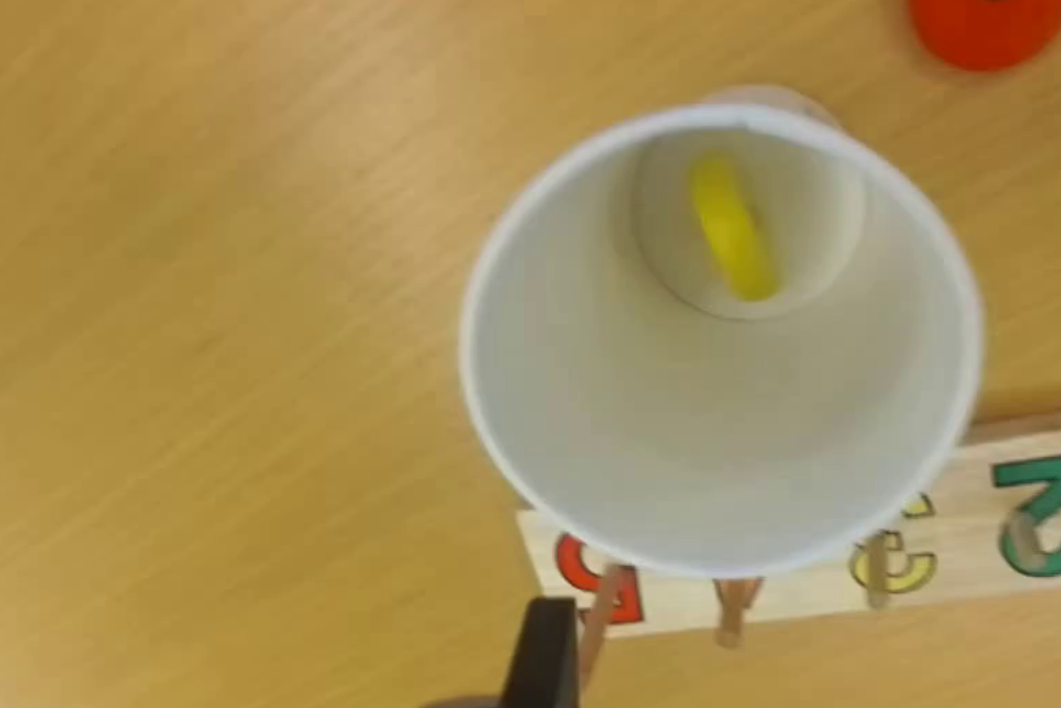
- Give me the range from the camera to the yellow tile seen at (730, 221).
- Roughly 0.245 meters from the viewpoint.
- Please work out how wide the white cup seen at (725, 423) is.
- 0.085 meters, roughly.
- depth from camera for the white cup seen at (725, 423)
- Approximately 0.229 meters.
